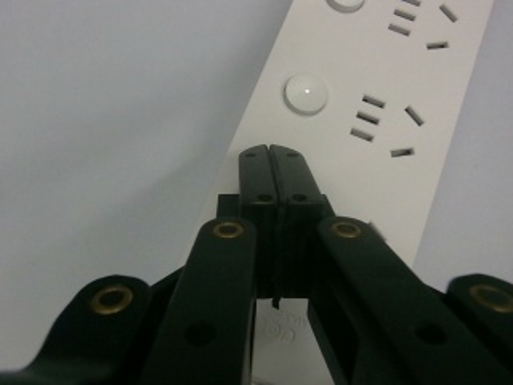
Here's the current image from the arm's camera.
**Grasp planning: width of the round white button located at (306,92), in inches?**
Looks like 0.6 inches.

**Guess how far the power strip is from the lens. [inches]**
Depth: 4.6 inches.

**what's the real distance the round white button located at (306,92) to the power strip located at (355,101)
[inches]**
Just about 0.7 inches.

